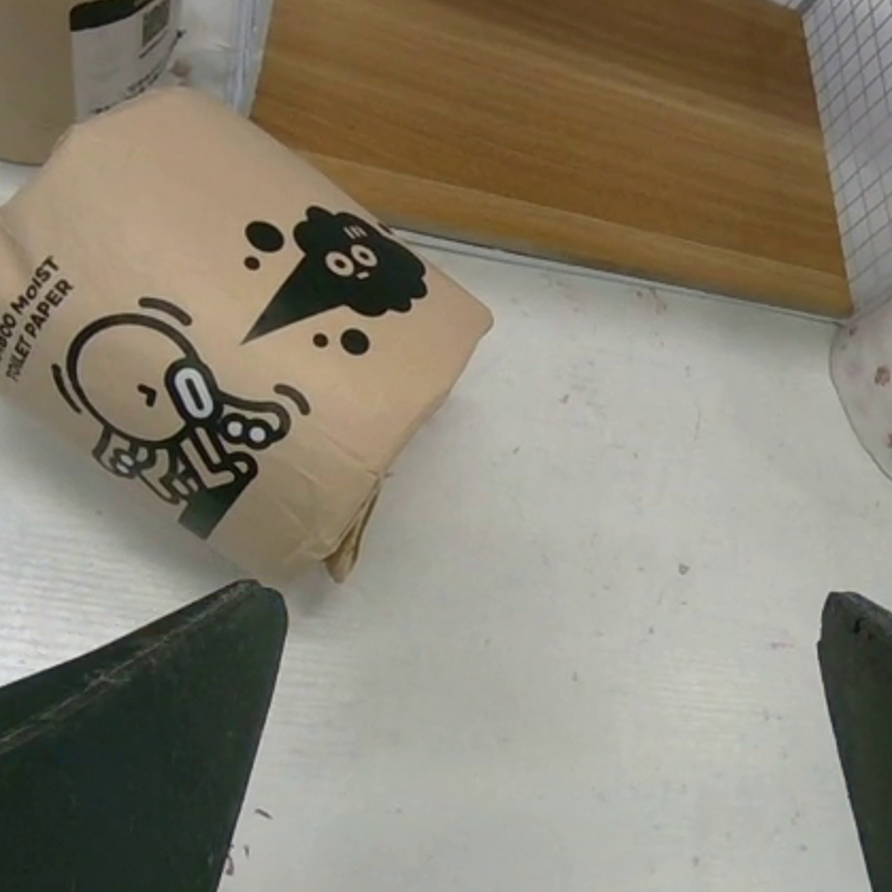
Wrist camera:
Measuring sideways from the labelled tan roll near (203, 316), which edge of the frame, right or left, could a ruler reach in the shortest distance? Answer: Left
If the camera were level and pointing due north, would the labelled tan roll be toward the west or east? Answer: West
